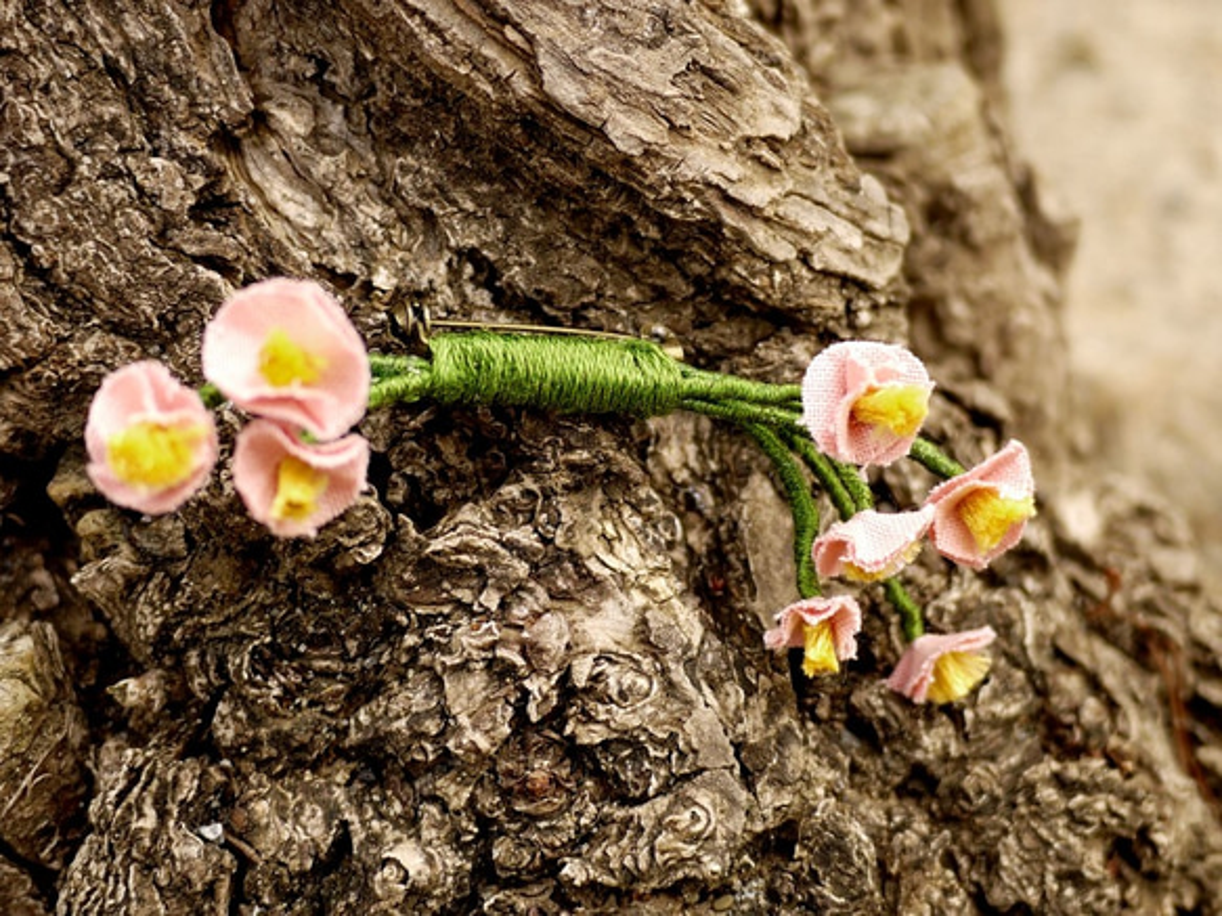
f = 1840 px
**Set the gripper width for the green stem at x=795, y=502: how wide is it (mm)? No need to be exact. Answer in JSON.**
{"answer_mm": 3}

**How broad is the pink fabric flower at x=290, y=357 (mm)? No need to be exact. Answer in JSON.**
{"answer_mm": 19}

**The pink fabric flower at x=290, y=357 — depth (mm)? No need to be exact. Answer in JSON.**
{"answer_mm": 201}

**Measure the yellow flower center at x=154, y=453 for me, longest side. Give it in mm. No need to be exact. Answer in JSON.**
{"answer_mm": 11}

